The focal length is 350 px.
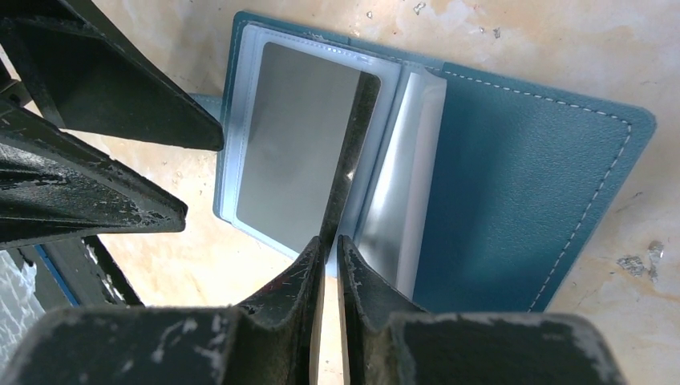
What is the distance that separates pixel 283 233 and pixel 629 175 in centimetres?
13.1

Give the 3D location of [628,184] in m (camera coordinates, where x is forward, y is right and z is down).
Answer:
(0.109, 0.092, -0.003)

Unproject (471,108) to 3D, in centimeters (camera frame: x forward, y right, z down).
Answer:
(12.1, 4.6, -3.0)

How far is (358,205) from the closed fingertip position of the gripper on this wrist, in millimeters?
21

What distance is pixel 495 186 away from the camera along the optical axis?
123mm

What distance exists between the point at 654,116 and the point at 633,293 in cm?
5.9

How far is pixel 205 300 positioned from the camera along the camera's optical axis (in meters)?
0.22

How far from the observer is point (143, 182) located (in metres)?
0.11

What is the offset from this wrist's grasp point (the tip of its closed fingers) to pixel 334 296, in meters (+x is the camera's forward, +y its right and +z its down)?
(0.025, 0.001, 0.030)

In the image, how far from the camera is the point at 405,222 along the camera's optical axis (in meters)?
0.13

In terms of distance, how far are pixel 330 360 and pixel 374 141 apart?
0.12 metres

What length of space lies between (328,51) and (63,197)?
0.10 m

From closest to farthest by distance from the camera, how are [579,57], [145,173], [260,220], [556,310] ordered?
1. [579,57]
2. [556,310]
3. [260,220]
4. [145,173]

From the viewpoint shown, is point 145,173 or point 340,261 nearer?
point 340,261

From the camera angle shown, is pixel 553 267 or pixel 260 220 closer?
pixel 553 267

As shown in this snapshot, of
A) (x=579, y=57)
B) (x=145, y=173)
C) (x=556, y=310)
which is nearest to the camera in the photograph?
(x=579, y=57)

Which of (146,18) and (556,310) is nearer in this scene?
(556,310)

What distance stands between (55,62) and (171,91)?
4.2cm

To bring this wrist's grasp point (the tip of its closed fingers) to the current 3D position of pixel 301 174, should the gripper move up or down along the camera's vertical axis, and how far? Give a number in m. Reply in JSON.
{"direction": "up", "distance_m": 0.029}

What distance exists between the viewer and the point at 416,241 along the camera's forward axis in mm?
138

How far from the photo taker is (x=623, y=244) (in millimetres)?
114

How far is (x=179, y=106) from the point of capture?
140 millimetres

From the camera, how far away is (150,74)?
132 millimetres

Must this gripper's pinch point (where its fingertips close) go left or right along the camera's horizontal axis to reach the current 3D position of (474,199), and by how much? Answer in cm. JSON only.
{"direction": "right", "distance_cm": 5.3}

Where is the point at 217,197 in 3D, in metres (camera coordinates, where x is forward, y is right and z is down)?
(0.180, -0.064, 0.001)

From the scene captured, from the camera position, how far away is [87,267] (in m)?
0.28
